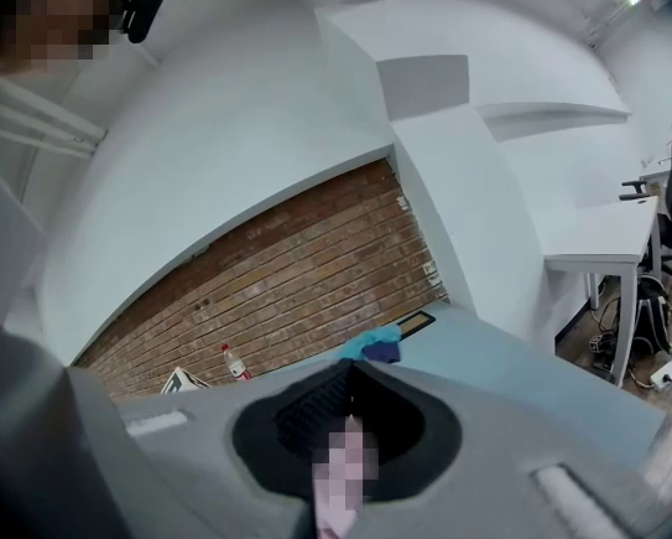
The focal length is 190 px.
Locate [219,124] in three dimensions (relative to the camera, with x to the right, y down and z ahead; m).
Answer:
(-0.527, -0.639, 0.639)

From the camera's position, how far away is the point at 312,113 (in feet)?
2.02

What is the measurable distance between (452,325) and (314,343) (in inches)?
22.43

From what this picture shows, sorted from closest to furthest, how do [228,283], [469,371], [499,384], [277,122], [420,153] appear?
1. [499,384]
2. [469,371]
3. [420,153]
4. [277,122]
5. [228,283]

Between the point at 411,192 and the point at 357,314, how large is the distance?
55.3cm

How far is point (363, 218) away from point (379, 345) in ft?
1.64

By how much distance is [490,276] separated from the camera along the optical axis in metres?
0.55

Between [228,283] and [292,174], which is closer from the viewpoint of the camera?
[292,174]

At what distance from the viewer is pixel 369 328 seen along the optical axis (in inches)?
31.13

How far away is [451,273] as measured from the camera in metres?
0.65

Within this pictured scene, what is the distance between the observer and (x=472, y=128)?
0.52 metres

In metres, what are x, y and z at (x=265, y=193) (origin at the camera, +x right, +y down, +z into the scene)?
(-0.262, -0.277, 0.645)

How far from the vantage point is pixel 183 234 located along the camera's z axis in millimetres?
678

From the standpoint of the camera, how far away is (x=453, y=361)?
388 millimetres

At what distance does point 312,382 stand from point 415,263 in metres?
0.77

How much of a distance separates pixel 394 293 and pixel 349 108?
2.582 ft

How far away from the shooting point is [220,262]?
0.82 metres

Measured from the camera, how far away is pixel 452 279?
2.158 ft

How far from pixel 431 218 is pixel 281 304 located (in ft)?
2.32

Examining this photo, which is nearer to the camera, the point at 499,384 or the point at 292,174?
the point at 499,384

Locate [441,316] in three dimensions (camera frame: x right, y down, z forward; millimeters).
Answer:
(379, 172, 609)

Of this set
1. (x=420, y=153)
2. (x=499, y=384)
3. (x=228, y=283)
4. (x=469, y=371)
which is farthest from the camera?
(x=228, y=283)
